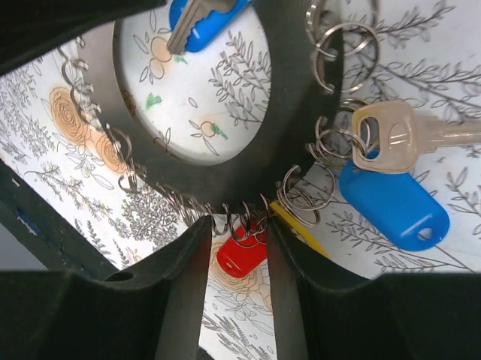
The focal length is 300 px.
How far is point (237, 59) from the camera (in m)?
0.123
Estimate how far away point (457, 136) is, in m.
0.094
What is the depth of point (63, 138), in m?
0.212
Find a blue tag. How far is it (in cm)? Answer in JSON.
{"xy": [393, 202], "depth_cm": 10.7}
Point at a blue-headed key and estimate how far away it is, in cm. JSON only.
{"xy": [198, 20], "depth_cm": 11.8}
